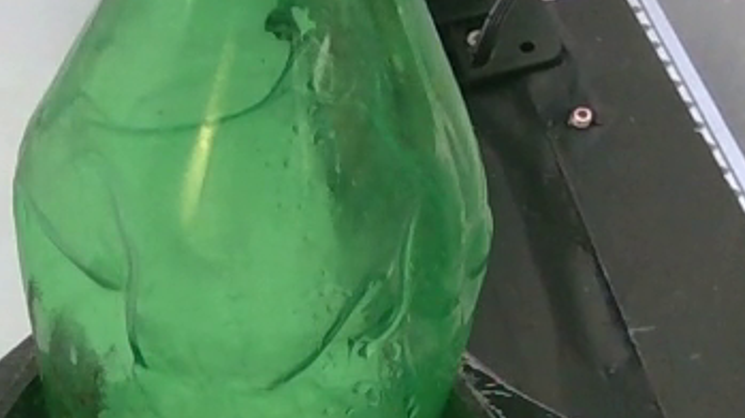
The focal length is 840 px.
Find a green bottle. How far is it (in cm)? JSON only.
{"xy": [255, 214], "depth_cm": 8.6}
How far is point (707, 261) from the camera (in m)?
0.31
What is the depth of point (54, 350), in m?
0.11
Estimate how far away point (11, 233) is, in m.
0.38
